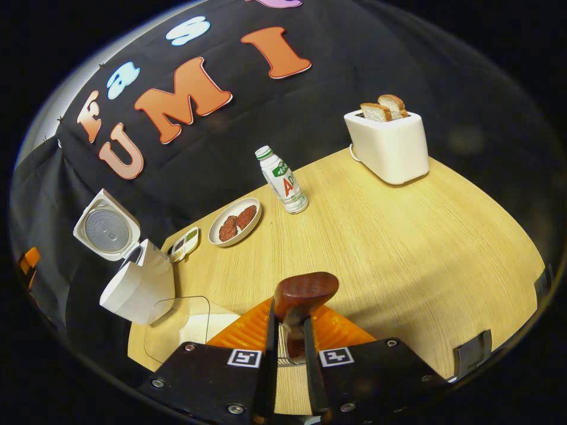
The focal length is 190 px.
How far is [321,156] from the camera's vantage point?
721mm

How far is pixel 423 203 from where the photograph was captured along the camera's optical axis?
0.293 meters

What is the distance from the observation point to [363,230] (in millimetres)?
332

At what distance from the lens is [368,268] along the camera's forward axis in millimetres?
264

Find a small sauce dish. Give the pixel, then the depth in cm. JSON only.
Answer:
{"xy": [184, 245], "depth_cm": 68.4}

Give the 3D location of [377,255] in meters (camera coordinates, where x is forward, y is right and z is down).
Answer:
(0.274, 0.153, 0.080)

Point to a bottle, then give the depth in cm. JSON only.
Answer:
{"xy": [283, 180], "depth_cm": 42.4}

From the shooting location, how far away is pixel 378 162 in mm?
355

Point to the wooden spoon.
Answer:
[305,290]

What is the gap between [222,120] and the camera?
0.605m

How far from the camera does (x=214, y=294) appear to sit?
39.5 cm

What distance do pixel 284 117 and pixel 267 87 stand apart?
0.147m

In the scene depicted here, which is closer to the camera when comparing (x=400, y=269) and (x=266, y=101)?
(x=400, y=269)

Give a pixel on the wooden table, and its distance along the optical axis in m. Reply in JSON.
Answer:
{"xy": [409, 254], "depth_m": 0.241}

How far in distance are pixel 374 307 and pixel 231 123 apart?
74.1cm

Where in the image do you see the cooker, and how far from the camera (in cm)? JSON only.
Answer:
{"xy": [140, 287], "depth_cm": 32.9}

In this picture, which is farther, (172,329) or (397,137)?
(172,329)

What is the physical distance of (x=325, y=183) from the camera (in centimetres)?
53.8

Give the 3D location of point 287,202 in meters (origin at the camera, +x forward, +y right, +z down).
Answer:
(0.466, 0.011, -0.029)

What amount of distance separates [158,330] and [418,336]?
2.020ft

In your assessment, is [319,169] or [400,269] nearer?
[400,269]

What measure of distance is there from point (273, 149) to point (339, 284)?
608mm
